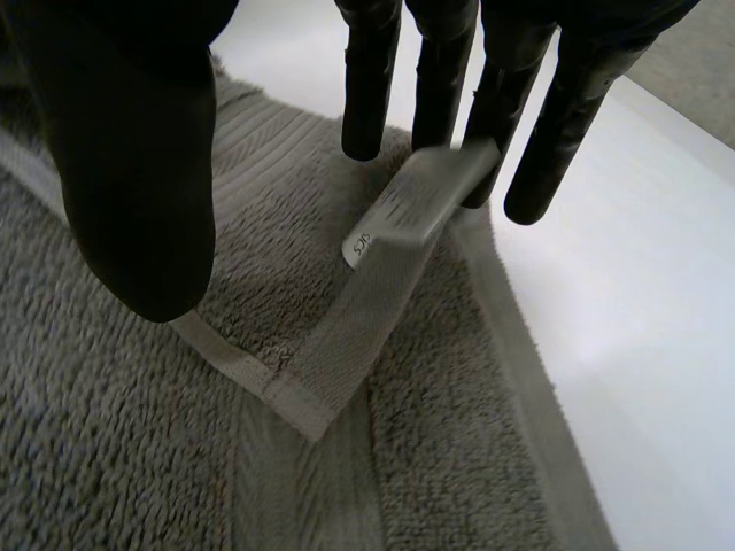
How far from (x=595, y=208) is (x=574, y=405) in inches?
6.80

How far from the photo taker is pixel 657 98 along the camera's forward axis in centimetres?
61.8

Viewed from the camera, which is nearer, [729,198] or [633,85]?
[729,198]

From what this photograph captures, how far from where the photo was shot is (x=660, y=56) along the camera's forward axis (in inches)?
23.99

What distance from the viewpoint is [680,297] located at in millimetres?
309

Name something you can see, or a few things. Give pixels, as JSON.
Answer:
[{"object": "small label", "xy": [420, 195]}]

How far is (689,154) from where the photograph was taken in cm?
46.5

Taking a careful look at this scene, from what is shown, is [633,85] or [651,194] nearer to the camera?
[651,194]

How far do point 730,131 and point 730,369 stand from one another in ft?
1.417

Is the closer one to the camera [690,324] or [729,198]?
[690,324]

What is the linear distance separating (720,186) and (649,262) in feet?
0.628

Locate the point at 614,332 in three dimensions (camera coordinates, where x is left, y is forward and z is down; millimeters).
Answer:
(-154, 275, 37)

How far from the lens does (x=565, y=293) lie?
0.932 feet

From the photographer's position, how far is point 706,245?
0.354m

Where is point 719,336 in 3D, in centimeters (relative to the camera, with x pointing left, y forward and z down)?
(-23.6, 29.7, 4.3)

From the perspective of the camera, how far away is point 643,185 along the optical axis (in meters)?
0.378

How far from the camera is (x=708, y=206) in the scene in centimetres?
39.2

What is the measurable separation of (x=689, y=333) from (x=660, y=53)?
0.502 m
